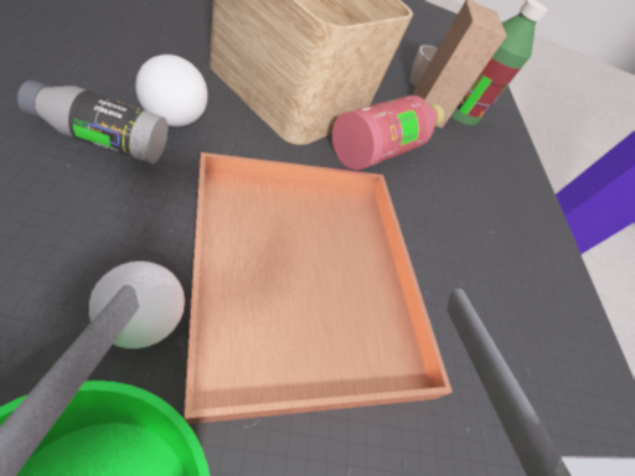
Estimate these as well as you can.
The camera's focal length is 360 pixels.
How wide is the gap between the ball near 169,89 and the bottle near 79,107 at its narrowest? 6 mm
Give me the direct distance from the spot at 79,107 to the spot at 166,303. 201 mm
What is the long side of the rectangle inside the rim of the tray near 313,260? 220 mm
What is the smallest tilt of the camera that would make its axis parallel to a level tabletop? 51 deg
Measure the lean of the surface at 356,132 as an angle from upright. 0 deg
